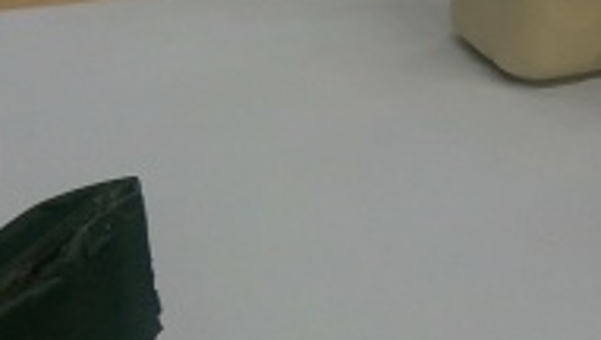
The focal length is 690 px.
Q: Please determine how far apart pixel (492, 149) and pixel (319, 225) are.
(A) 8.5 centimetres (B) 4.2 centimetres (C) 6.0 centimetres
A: A
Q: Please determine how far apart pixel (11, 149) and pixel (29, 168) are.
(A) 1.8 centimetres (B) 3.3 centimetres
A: A
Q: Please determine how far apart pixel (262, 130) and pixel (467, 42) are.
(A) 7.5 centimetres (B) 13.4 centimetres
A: B
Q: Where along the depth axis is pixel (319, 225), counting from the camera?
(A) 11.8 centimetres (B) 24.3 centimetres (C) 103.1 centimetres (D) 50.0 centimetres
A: B
